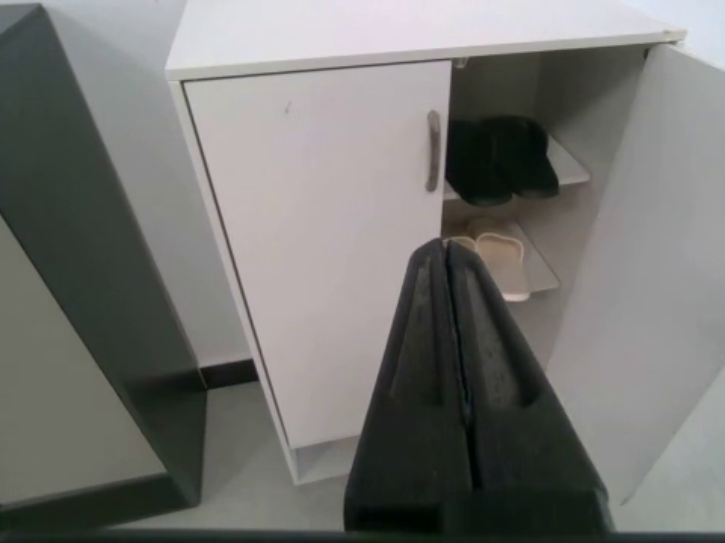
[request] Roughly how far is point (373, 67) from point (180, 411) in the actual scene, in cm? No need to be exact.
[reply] 71 cm
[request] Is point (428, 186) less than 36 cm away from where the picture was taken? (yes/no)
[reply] No
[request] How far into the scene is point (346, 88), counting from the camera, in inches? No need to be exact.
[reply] 19 in
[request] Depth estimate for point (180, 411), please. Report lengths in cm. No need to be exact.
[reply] 91 cm
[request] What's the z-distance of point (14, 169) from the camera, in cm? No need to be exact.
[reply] 51 cm
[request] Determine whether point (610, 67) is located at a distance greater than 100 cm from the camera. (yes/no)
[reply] No
